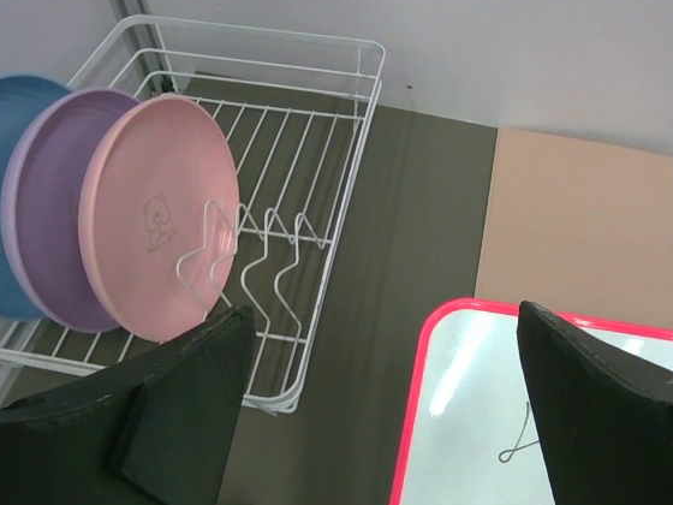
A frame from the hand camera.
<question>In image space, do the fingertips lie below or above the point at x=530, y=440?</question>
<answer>above</answer>
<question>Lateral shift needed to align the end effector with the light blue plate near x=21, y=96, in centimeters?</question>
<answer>29.1 cm to the left</answer>
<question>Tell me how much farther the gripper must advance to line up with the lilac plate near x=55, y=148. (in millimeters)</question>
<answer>about 196 mm</answer>
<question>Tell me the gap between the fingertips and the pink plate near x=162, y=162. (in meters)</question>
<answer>about 0.310 m</answer>
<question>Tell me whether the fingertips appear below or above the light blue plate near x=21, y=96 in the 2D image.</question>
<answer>below</answer>
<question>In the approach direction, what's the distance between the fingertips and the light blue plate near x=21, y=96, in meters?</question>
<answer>about 0.250 m</answer>
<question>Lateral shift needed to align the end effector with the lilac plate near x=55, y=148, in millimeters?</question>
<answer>242 mm to the left</answer>
